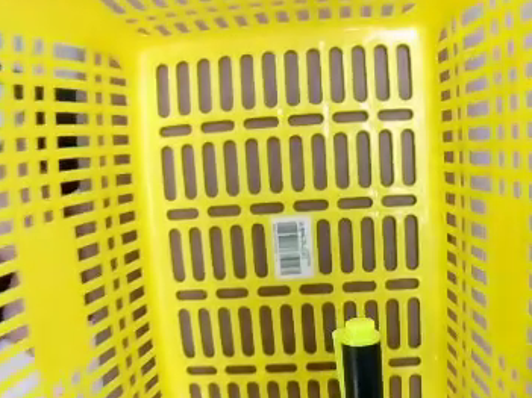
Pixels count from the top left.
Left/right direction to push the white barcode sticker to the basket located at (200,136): left.
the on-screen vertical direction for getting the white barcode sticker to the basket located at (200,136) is up
